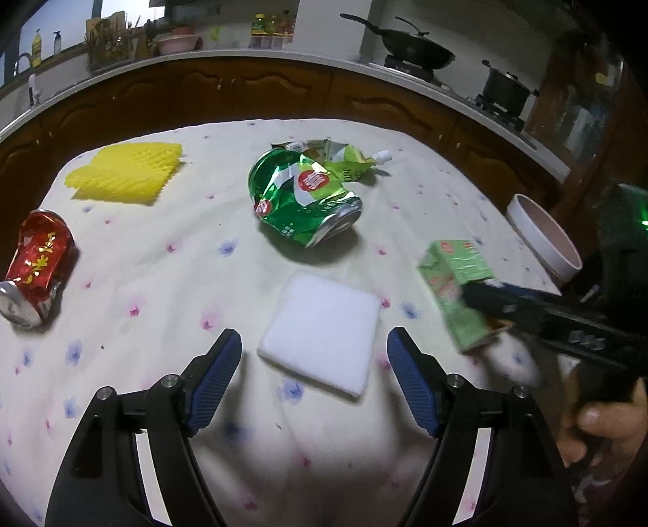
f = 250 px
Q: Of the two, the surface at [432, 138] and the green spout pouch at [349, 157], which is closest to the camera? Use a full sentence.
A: In the depth comparison of the surface at [432, 138] and the green spout pouch at [349, 157], the closer one is the green spout pouch at [349, 157].
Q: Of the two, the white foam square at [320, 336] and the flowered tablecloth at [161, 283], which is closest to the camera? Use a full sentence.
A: In the depth comparison of the white foam square at [320, 336] and the flowered tablecloth at [161, 283], the closer one is the white foam square.
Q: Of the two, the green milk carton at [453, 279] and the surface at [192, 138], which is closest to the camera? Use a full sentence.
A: In the depth comparison of the green milk carton at [453, 279] and the surface at [192, 138], the closer one is the green milk carton at [453, 279].
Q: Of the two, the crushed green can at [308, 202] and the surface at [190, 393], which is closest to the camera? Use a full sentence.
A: In the depth comparison of the crushed green can at [308, 202] and the surface at [190, 393], the closer one is the surface at [190, 393].
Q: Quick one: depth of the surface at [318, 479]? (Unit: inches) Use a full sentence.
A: The z-distance from the camera to the surface at [318, 479] is 3.6 in.
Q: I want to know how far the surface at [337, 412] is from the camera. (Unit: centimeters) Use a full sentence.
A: The z-distance from the camera to the surface at [337, 412] is 11.7 cm.
